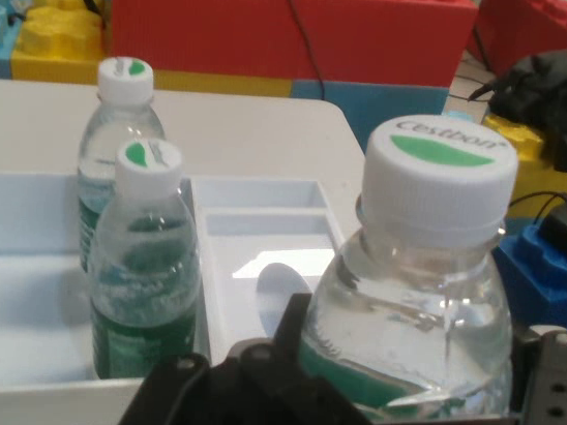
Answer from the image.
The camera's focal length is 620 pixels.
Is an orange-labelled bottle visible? no
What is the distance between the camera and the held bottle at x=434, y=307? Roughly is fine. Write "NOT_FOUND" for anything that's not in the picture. 0.14 m
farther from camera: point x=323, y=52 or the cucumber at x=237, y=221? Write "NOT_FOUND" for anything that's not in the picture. NOT_FOUND
